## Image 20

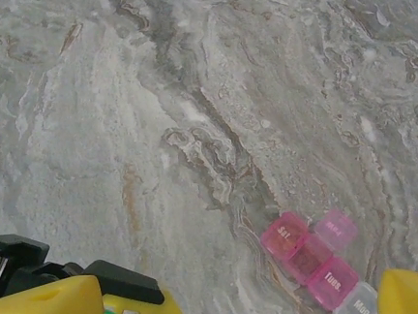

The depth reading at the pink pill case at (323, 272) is 31.8 cm.
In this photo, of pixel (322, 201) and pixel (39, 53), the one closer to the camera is pixel (322, 201).
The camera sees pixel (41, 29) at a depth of 47.7 cm.
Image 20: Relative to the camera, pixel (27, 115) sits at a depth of 41.9 cm.
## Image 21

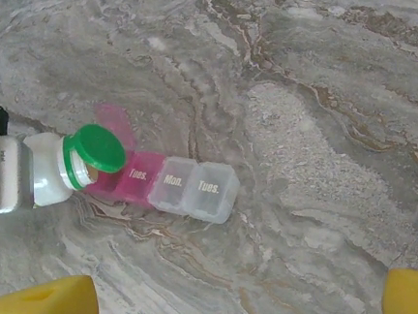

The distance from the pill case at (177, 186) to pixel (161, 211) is 3.3 cm.
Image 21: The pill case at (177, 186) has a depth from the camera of 27.1 cm.
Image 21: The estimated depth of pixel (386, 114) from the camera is 27.3 cm.
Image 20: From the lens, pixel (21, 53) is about 45.9 cm away.
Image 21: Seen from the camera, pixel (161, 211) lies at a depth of 29.2 cm.
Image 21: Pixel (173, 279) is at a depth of 26.0 cm.
